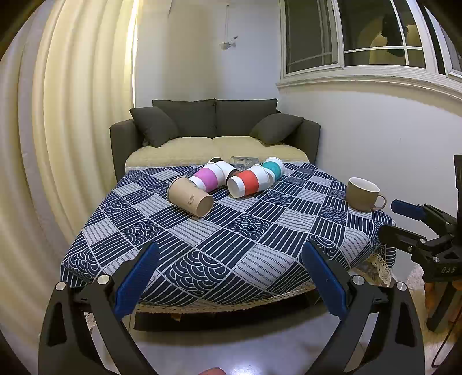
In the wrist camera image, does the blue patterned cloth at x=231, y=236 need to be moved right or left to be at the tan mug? right
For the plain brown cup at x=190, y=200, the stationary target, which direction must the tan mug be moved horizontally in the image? left
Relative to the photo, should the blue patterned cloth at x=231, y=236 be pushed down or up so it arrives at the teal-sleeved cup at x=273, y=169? up
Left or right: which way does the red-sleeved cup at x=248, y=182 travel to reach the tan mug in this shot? right
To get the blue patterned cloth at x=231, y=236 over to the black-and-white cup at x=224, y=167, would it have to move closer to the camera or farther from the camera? farther
